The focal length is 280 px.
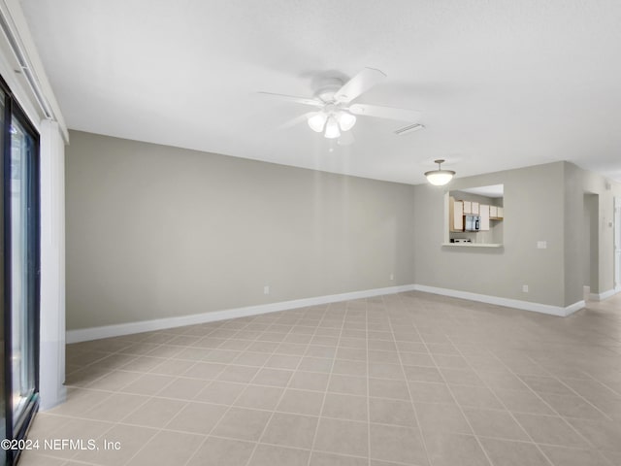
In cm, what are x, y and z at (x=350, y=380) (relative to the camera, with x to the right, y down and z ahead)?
(35, 128, 248)

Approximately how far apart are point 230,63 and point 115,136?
236 centimetres

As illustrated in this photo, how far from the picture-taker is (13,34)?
53.0 inches

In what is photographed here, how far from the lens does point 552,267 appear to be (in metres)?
4.52

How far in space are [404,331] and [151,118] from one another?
12.8 ft

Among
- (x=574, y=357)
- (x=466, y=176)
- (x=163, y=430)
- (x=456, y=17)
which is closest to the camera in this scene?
(x=456, y=17)

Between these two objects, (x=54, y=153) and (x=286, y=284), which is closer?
(x=54, y=153)

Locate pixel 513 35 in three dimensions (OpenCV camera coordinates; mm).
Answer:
(1183, -1149, 1650)

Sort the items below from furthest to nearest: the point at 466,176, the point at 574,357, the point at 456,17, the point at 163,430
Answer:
the point at 466,176
the point at 574,357
the point at 163,430
the point at 456,17

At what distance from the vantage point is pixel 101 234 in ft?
11.2

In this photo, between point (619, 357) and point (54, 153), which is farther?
point (619, 357)

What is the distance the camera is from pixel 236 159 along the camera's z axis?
172 inches

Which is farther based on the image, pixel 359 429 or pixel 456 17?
pixel 359 429

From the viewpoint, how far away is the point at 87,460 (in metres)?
1.60

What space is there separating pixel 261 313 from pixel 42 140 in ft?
11.0

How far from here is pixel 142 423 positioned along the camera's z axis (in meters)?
1.90

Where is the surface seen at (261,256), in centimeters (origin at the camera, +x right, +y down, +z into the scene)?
(-79, 38, 455)

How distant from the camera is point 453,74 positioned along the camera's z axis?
81.4 inches

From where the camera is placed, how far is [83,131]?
330 cm

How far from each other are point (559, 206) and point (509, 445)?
4.19 meters

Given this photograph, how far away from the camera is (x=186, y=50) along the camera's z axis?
185 centimetres

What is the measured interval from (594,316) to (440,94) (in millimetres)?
4653

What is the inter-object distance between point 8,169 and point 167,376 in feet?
6.33
